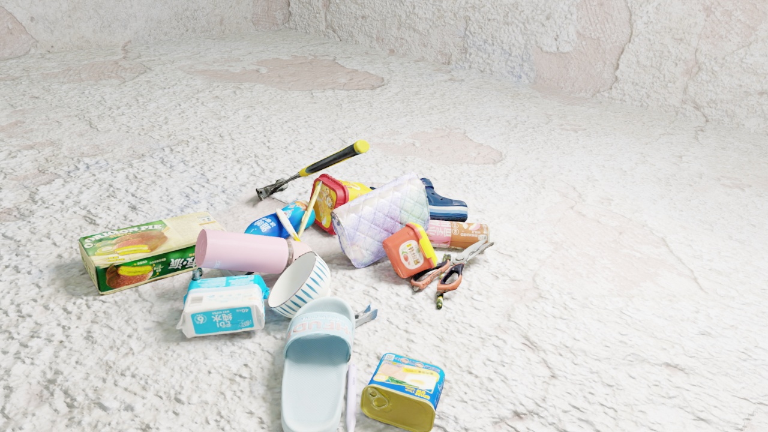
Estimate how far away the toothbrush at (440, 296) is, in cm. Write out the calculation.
Opposite edges: (448, 253), (438, 309)
True size across the view ≈ 10.9 cm
Apparent size = √((448 − 438)² + (309 − 253)²) = 57 px
Focal length ≈ 550 px
Depth = focal length × true size ÷ apparent size = 550 × 10.9 ÷ 57 = 105.2 cm
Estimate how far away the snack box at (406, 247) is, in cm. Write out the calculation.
Opposite edges: (406, 223), (429, 268)
True size across the view ≈ 9.6 cm
Apparent size = √((429 − 406)² + (268 − 223)²) = 51 px
Depth = focal length × true size ÷ apparent size = 550 × 9.6 ÷ 51 = 103.5 cm
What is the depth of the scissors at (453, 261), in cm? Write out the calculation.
Opposite edges: (411, 286), (487, 239)
True size across the view ≈ 17.2 cm
Apparent size = √((487 − 411)² + (286 − 239)²) = 89 px
Depth = focal length × true size ÷ apparent size = 550 × 17.2 ÷ 89 = 106.3 cm
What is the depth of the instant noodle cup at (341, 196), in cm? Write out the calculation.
Opposite edges: (362, 183), (323, 229)
True size across the view ≈ 13.4 cm
Apparent size = √((362 − 323)² + (229 − 183)²) = 60 px
Depth = focal length × true size ÷ apparent size = 550 × 13.4 ÷ 60 = 122.8 cm
